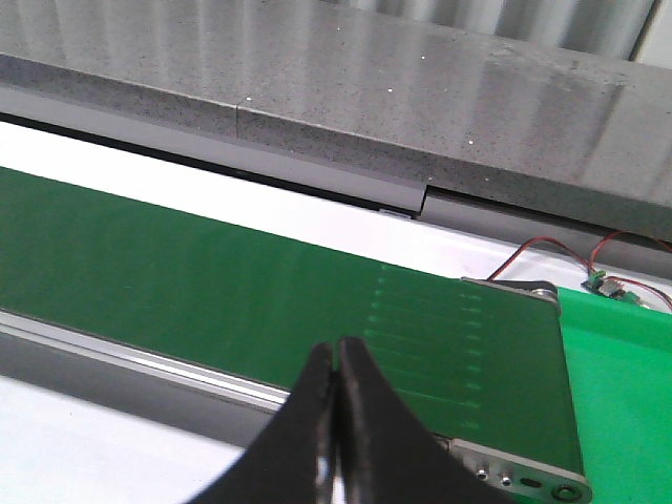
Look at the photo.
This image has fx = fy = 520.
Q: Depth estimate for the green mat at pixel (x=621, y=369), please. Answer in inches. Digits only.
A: 17.9
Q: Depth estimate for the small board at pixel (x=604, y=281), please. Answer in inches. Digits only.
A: 21.1
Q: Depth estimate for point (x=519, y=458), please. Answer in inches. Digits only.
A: 11.6
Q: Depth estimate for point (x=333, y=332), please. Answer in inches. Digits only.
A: 14.0
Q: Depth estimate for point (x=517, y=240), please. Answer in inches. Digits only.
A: 23.5
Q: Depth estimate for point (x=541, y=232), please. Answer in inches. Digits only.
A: 23.0
